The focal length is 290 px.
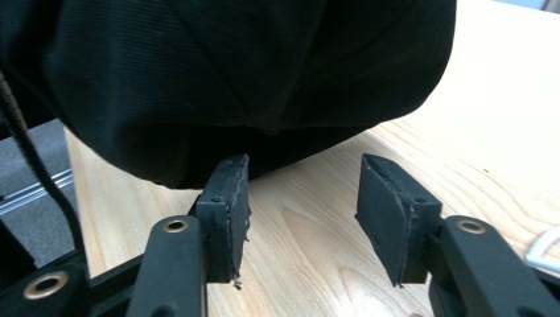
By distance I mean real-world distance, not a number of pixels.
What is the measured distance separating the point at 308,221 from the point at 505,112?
0.685ft

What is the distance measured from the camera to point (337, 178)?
220 millimetres

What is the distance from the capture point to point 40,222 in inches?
40.86

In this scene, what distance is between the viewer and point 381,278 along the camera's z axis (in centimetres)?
16.5

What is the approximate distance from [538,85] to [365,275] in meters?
0.271

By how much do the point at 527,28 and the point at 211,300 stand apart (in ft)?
1.566

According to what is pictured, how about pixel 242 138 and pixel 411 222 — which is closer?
pixel 411 222

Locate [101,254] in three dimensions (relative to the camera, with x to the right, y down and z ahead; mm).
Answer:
(-122, 66, 194)

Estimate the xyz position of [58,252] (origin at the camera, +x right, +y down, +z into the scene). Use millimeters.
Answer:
(-728, 313, 939)

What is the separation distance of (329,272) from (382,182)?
0.346ft

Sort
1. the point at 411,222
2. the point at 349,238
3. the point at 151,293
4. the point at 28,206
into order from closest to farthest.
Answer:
the point at 151,293, the point at 411,222, the point at 349,238, the point at 28,206

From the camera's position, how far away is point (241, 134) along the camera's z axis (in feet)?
0.672

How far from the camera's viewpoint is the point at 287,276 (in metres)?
0.171

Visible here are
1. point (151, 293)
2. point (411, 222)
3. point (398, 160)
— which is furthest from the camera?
point (398, 160)

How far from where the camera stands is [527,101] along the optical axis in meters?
0.264

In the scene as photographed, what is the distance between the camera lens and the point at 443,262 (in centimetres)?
6.7

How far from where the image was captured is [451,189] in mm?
203

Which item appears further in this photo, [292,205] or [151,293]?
[292,205]

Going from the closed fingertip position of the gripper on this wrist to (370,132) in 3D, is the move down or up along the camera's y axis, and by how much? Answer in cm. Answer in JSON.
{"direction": "up", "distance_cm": 2.9}

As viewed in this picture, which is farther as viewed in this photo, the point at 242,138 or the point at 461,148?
the point at 461,148

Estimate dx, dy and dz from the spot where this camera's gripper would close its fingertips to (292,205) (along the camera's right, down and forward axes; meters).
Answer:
(0.001, 0.027, 0.095)

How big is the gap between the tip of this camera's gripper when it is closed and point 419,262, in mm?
51

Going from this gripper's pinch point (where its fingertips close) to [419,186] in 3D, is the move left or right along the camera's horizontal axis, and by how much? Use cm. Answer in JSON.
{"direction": "right", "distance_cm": 2.9}

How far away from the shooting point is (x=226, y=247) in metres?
0.074

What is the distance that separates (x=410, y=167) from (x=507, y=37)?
273mm

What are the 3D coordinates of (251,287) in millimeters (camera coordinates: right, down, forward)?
(-16, 76, 169)

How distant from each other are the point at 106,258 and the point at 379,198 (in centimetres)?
18.9
